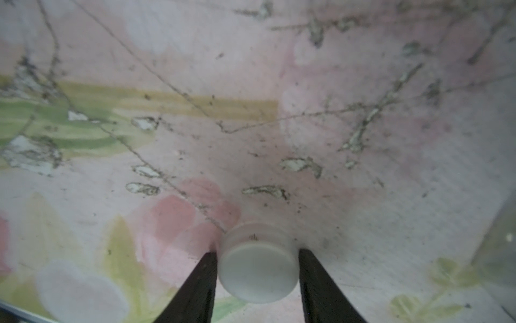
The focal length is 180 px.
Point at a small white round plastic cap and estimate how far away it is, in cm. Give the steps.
Pixel: (258, 265)
Edge pixels: (218, 263), (298, 263)
Size in the image = 298 - 218 = 80 px
Physical size: about 3.7 cm
Depth = focal length * physical size / size in the image = 180 * 3.7 / 80 = 8.3 cm
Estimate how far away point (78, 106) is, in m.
0.07
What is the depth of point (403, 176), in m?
0.08
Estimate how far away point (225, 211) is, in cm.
8.7
